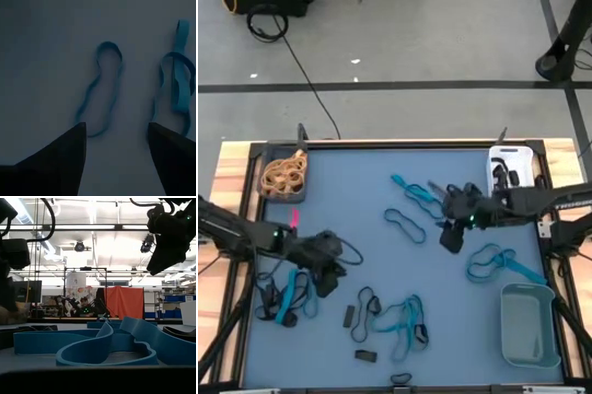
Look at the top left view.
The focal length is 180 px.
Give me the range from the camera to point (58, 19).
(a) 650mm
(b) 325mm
b
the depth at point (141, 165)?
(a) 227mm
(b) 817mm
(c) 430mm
a
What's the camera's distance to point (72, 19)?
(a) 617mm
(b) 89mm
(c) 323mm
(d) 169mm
c
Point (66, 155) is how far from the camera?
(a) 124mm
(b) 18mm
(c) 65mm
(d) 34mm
c
